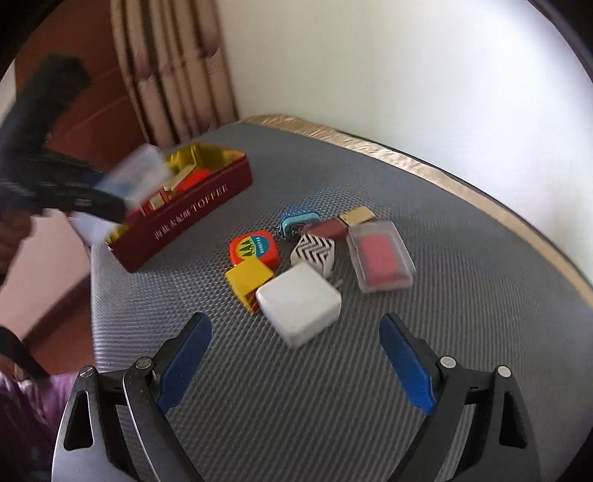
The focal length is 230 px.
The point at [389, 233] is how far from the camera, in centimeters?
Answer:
20.7
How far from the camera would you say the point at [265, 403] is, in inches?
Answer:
5.2
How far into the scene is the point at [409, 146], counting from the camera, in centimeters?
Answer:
37.7
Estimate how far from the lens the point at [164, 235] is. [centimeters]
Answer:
25.2
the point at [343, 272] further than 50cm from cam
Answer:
No.
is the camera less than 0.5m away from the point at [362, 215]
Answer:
Yes.
